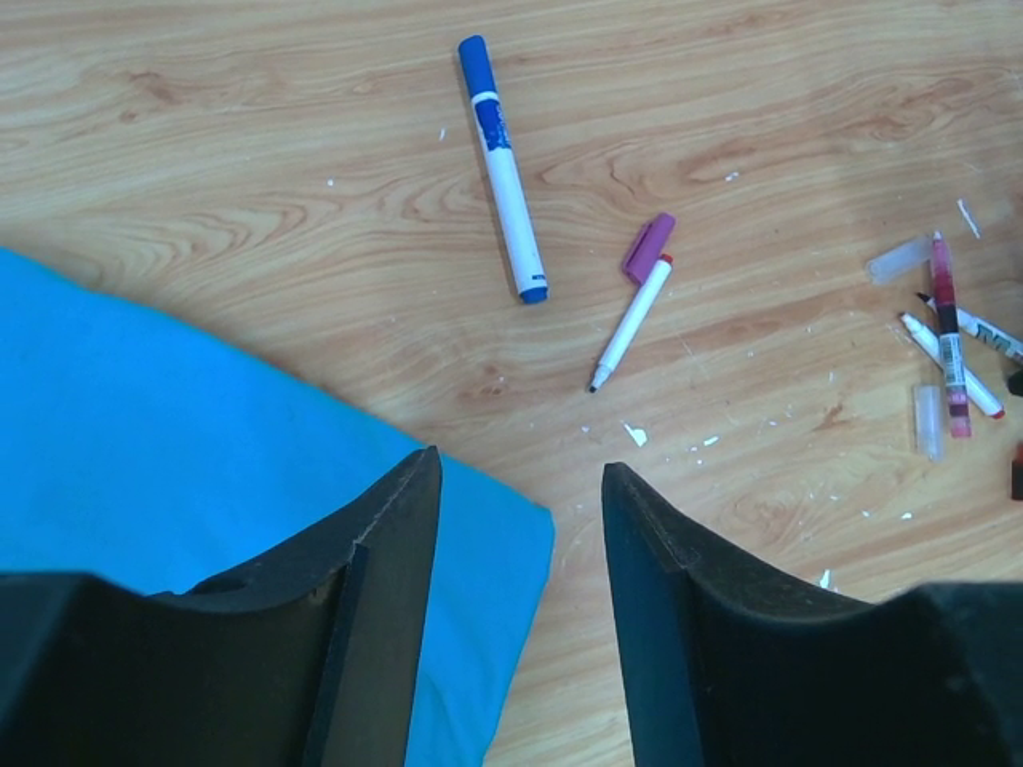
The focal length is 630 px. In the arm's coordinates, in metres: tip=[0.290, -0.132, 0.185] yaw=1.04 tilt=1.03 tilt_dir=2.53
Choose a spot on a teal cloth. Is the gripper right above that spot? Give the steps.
Teal cloth: at (165, 456)
Spot straight below the gripper: (475, 474)
Gap right in the image ≈ -0.136 m
Gap up in the image ≈ 0.004 m
Image right, in the arm's axes = (cos(yaw), sin(yaw)) = (cos(1.04), sin(1.04)) = (0.506, 0.862)
Image up, in the arm's axes = (-sin(yaw), cos(yaw)) = (-0.862, 0.506)
Move = gap right × image right + gap up × image up = -0.136 × (0.506, 0.862) + 0.004 × (-0.862, 0.506) = (-0.072, -0.115) m
Goal = tip + move = (0.290, -0.132) + (-0.072, -0.115) = (0.218, -0.247) m
Distance to move = √((-0.072)² + (-0.115)²) = 0.136 m
Lined up (within 0.02 m)? 0.136 ≥ 0.02, so no
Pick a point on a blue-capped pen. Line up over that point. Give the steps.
Blue-capped pen: at (523, 254)
Spot straight below the gripper: (475, 474)
Gap right in the image ≈ 0.020 m
Gap up in the image ≈ 0.112 m
Image right, in the arm's axes = (cos(yaw), sin(yaw)) = (cos(1.04), sin(1.04)) = (0.506, 0.862)
Image up, in the arm's axes = (-sin(yaw), cos(yaw)) = (-0.862, 0.506)
Move = gap right × image right + gap up × image up = 0.020 × (0.506, 0.862) + 0.112 × (-0.862, 0.506) = (-0.086, 0.074) m
Goal = tip + move = (0.290, -0.132) + (-0.086, 0.074) = (0.204, -0.058) m
Distance to move = √((-0.086)² + 0.074²) = 0.113 m
Lined up to begin with (within 0.02 m)? 0.113 ≥ 0.02, so no
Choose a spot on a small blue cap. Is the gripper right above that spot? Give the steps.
Small blue cap: at (537, 294)
Spot straight below the gripper: (475, 474)
Gap right in the image ≈ 0.028 m
Gap up in the image ≈ 0.092 m
Image right, in the arm's axes = (cos(yaw), sin(yaw)) = (cos(1.04), sin(1.04)) = (0.506, 0.862)
Image up, in the arm's axes = (-sin(yaw), cos(yaw)) = (-0.862, 0.506)
Move = gap right × image right + gap up × image up = 0.028 × (0.506, 0.862) + 0.092 × (-0.862, 0.506) = (-0.065, 0.071) m
Goal = tip + move = (0.290, -0.132) + (-0.065, 0.071) = (0.225, -0.061) m
Distance to move = √((-0.065)² + 0.071²) = 0.096 m
Lined up (within 0.02 m)? 0.096 ≥ 0.02, so no
